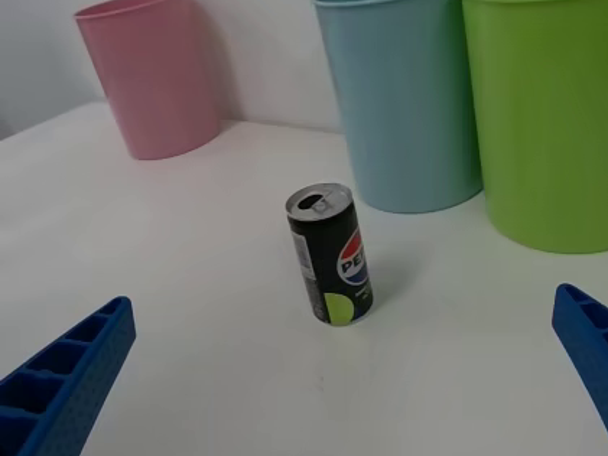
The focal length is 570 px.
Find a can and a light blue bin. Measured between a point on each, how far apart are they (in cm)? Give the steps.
Can: pixel (331, 256), depth ≈ 42.5 cm
Light blue bin: pixel (402, 91), depth ≈ 52.3 cm
Offset in the image plane ≈ 14.7 cm
Depth offset = 52.3 - 42.5 = 9.8 cm
Distance = √(offset in the image plane² + depth offset²) = √(14.7² + 9.8²) = 17.7 cm
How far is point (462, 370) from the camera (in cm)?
39.2
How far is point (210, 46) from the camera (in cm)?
88.8
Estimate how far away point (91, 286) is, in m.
0.570
